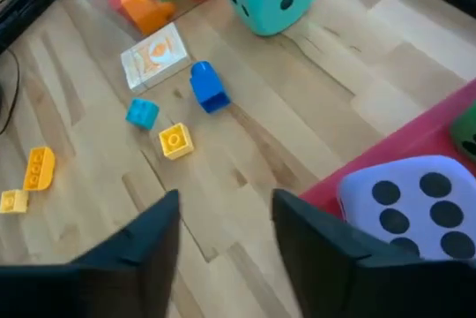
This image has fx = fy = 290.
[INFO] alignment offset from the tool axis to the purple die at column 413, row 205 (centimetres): right: 13 and down: 4
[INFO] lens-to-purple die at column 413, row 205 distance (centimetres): 19
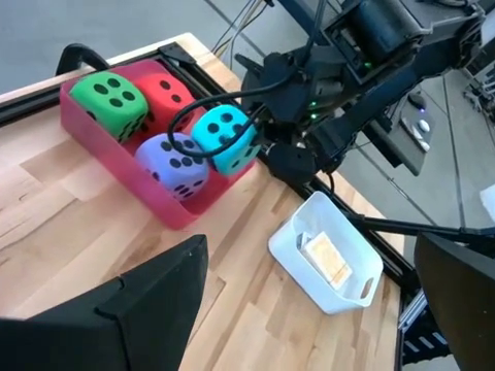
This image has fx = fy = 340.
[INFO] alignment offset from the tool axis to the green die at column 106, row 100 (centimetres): left: 25 and up: 2
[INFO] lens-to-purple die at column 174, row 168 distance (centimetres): 45
